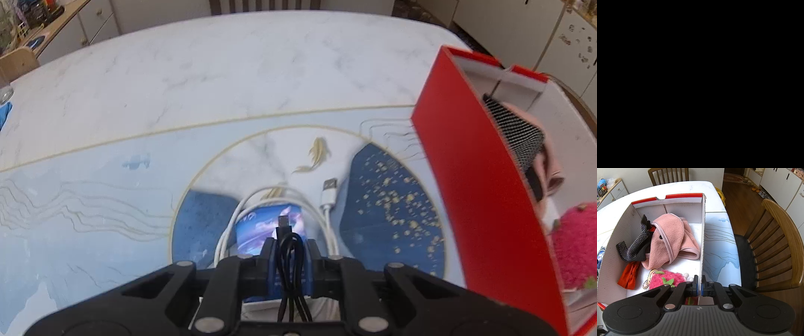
Input: Estimate the distance between the camera and point <699, 202>.
Output: 16.7 cm.
Input: what depth is the pink cloth @ <672, 237> at
Output: Around 16.4 cm.
Input: Report the point-to-point distance between the pink cloth @ <672, 237> and point <711, 219>.
Output: My estimate is 11.8 cm.
Input: At what distance from the camera does the desk @ <682, 187> appear?
Output: I'd say 33.5 cm.
Input: I want to know how far point <707, 299> is from the desk @ <682, 187>.
Output: Roughly 40.7 cm in a straight line.
Input: What's the distance from my viewpoint to point <754, 324>?
Output: I'd say 3.6 cm.
